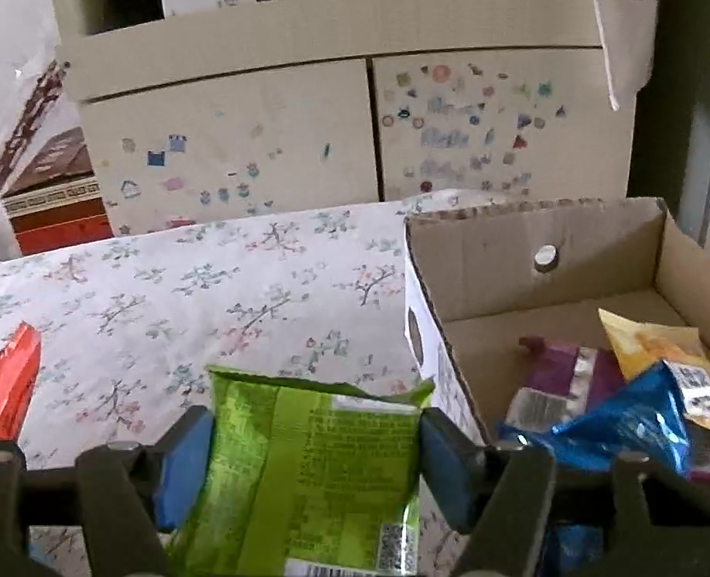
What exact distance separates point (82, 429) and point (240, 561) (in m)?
0.253

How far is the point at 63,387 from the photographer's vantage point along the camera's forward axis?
1.158ft

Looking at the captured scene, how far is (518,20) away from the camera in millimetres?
452

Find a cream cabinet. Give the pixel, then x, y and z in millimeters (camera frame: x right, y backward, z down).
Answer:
(345, 126), at (-7, -492, -142)

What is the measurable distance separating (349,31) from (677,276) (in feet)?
1.047

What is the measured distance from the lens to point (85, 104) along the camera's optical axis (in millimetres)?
457

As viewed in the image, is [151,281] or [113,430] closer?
[113,430]

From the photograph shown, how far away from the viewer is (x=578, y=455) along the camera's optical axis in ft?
0.602

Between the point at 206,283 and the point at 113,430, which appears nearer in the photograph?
the point at 113,430

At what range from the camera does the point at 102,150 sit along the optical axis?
483mm

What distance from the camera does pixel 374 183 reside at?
0.524m

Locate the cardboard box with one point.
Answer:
(554, 229)

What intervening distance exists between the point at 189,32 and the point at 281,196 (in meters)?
0.172

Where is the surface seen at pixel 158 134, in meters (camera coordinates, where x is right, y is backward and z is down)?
(-0.174, -0.480, -0.138)

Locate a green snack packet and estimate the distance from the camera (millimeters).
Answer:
(305,473), 124 millimeters

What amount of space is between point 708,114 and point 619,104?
0.132 metres

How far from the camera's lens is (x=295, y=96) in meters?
0.474

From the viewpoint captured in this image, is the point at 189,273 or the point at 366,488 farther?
the point at 189,273

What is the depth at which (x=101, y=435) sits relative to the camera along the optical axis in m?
0.315

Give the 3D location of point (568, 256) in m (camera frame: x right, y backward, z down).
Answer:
(0.140, -0.359, -0.021)
